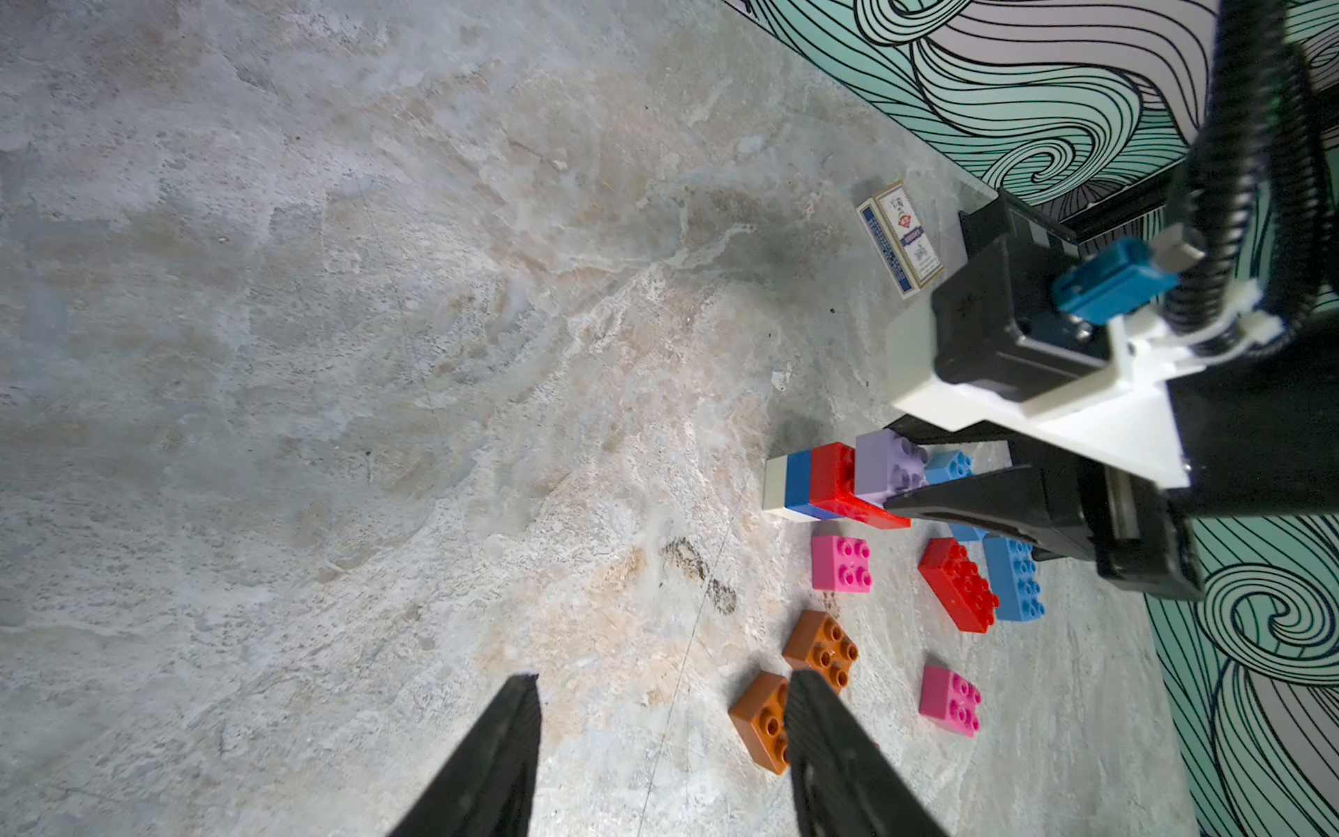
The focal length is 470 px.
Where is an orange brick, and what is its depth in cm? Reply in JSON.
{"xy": [820, 649], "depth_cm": 27.2}
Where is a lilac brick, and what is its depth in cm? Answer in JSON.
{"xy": [890, 457], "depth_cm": 24.7}
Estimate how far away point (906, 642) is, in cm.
33.7
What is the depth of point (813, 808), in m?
0.081
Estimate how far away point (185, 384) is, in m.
0.178
